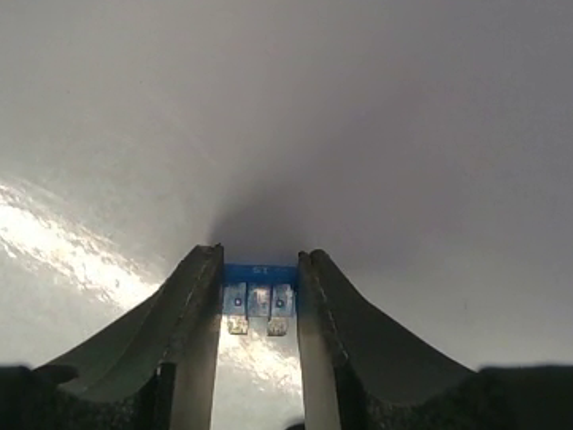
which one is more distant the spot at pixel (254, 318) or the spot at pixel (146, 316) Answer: The spot at pixel (254, 318)
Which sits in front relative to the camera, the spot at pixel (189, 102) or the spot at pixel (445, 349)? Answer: The spot at pixel (189, 102)
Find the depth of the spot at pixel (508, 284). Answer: 158 mm
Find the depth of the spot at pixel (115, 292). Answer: 156 mm
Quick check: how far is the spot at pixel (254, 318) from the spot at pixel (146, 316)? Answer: 64 mm
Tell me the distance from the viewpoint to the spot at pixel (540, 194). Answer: 150 mm
